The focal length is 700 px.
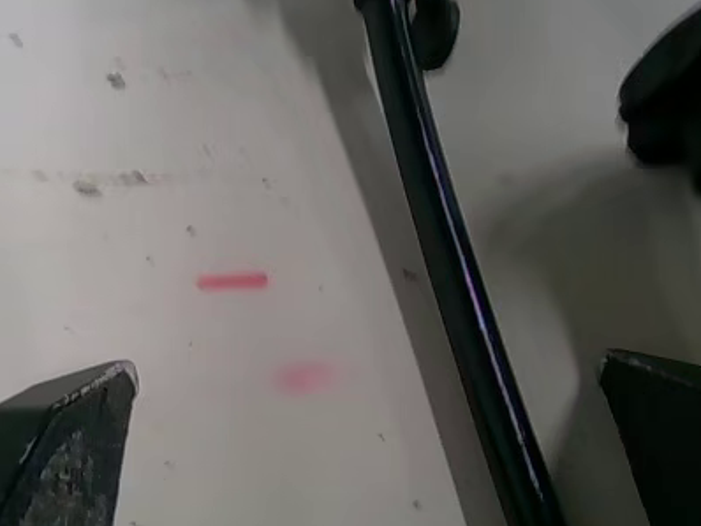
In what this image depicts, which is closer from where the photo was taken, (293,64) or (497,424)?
(497,424)

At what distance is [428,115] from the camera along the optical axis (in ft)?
0.33

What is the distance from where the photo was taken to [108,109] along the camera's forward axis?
12.6 centimetres

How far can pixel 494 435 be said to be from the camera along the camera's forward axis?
0.311ft

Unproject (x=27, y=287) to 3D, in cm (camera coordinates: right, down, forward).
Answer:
(-5.4, 0.4, 11.1)

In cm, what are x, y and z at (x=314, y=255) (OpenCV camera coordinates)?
(-0.6, -0.1, 11.4)

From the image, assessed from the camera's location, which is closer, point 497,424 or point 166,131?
point 497,424

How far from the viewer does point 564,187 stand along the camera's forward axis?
0.390 ft

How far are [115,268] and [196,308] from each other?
1.6 centimetres

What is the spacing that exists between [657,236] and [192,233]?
0.08 m

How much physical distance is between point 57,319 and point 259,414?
3.7cm

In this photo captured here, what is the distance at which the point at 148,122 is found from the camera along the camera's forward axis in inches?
4.92

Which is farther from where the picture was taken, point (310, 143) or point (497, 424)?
point (310, 143)

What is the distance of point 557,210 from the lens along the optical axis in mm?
117

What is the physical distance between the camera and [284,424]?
0.10 m

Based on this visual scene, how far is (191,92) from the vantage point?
5.03 inches

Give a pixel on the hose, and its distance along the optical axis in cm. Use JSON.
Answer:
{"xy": [464, 329], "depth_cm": 9.9}
